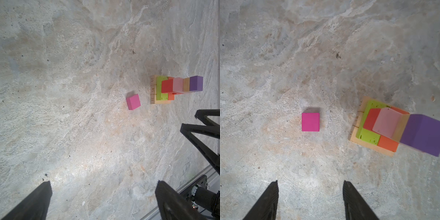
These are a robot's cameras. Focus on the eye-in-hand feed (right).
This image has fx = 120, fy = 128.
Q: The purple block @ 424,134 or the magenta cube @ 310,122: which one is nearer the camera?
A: The purple block
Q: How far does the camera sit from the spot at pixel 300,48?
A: 21.9 cm
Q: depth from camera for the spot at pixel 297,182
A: 21.4 cm
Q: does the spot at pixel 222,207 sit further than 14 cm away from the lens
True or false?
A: True
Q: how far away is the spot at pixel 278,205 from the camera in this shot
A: 20.9 cm
